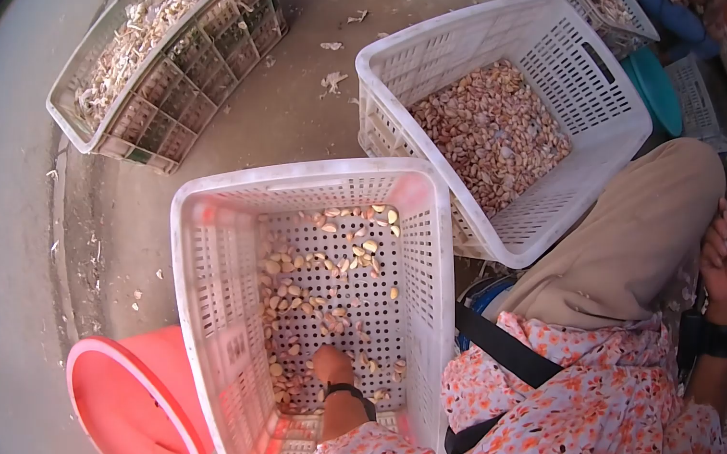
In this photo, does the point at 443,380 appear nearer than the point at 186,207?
Yes

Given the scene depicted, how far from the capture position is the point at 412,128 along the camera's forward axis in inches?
13.63

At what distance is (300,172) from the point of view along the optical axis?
0.347 metres

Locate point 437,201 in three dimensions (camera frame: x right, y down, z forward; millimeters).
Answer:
(88, -31, 345)

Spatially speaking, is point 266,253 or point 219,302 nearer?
point 219,302

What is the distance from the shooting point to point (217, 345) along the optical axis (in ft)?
1.274

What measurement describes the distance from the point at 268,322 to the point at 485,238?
495 mm

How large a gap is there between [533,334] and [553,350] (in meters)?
0.029

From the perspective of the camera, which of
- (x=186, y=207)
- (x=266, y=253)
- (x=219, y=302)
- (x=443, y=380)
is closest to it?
(x=443, y=380)

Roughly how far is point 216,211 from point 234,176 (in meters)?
0.143

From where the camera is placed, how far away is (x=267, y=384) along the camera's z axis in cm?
58.3

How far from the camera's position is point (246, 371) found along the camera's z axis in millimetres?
486

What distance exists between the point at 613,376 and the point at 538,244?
0.686 ft

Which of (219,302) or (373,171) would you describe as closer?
(373,171)

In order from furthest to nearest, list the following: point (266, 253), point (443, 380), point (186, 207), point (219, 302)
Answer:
point (266, 253), point (219, 302), point (186, 207), point (443, 380)

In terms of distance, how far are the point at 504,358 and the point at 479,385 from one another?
4.0 cm

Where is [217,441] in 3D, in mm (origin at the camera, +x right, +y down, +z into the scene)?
(-231, 320, 324)

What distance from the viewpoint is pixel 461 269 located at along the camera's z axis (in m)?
0.651

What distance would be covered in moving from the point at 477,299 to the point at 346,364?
0.290 m

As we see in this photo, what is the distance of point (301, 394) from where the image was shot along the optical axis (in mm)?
615

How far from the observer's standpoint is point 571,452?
0.120 meters

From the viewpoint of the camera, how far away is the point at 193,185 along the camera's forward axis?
34.1 centimetres

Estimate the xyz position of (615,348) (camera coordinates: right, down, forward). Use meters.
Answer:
(0.245, 0.108, 0.190)
